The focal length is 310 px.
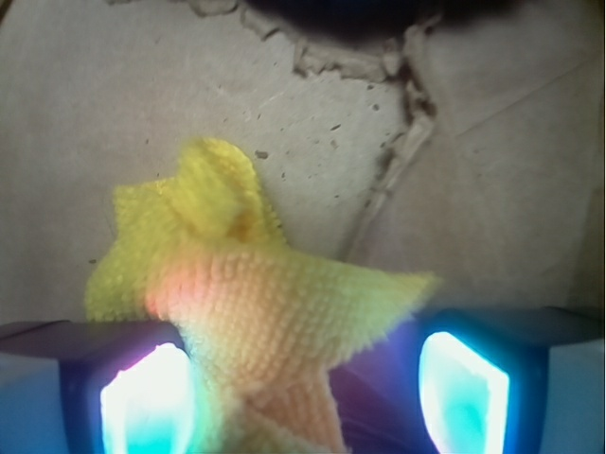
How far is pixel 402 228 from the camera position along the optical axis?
0.07 m

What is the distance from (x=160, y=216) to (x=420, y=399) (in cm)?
7.6

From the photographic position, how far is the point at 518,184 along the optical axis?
0.07m

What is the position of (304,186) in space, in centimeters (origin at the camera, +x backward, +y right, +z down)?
(-6.9, 0.4, -1.0)

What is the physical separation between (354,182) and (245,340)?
0.04 m

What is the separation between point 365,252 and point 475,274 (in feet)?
0.09

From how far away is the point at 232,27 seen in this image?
6.6cm

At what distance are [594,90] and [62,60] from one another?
12.5cm

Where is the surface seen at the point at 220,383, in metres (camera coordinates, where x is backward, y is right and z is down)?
(-0.070, -0.015, 0.034)

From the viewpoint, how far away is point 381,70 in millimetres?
67

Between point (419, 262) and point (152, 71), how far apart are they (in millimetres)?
72

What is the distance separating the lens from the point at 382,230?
0.07 meters

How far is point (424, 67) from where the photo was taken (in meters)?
0.07

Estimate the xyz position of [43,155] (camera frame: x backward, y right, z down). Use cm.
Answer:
(-6.7, -5.6, -1.7)

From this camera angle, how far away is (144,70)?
66mm

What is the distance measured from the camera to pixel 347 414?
7.4 centimetres

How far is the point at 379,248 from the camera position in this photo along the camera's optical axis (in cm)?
6.9
